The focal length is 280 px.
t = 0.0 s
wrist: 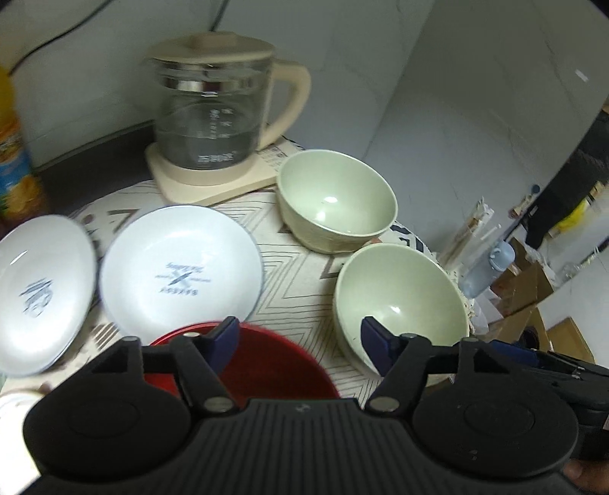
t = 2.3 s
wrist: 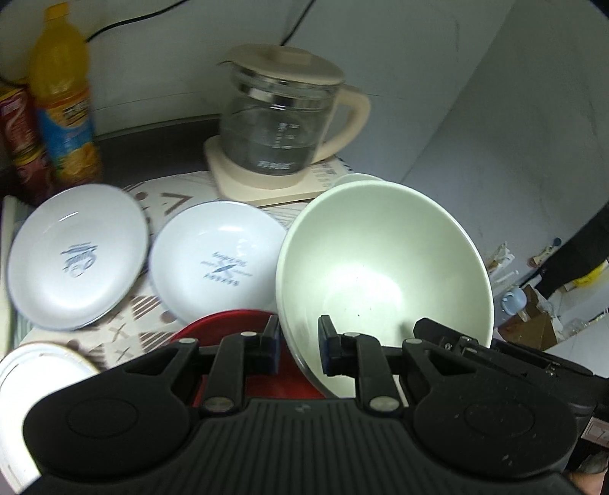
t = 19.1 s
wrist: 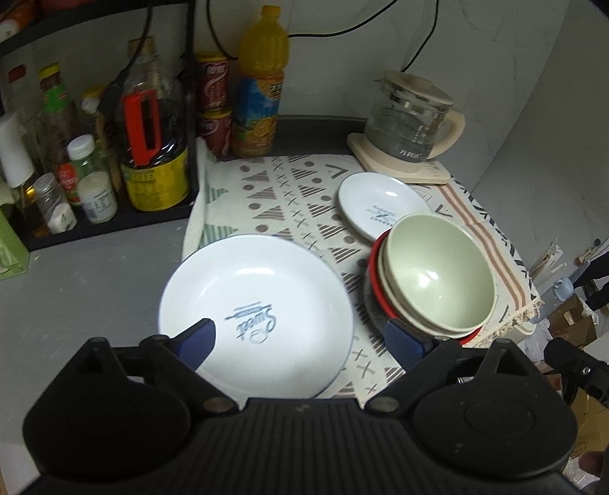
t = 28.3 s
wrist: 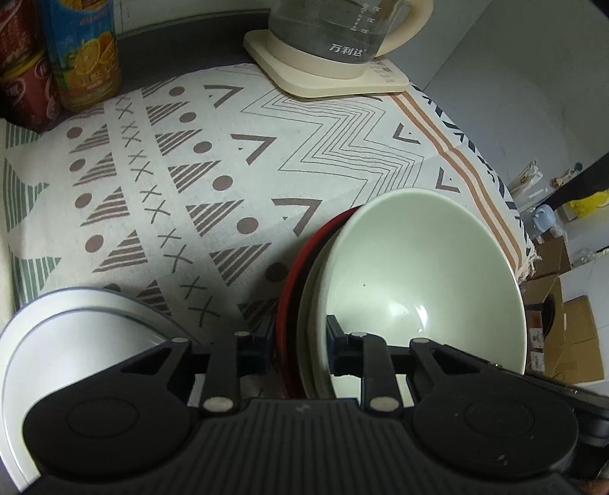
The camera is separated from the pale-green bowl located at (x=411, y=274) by 0.19 m.
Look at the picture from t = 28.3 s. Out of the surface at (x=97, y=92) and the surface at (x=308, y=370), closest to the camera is the surface at (x=308, y=370).
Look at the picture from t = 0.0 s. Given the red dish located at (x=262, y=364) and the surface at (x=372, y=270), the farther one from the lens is the surface at (x=372, y=270).
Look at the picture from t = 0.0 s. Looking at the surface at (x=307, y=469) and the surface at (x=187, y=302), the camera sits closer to the surface at (x=307, y=469).
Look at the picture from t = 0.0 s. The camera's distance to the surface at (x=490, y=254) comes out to 0.60 m.
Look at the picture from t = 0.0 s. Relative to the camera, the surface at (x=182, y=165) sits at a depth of 0.32 m.
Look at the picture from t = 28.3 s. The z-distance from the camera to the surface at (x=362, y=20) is 0.22 m.
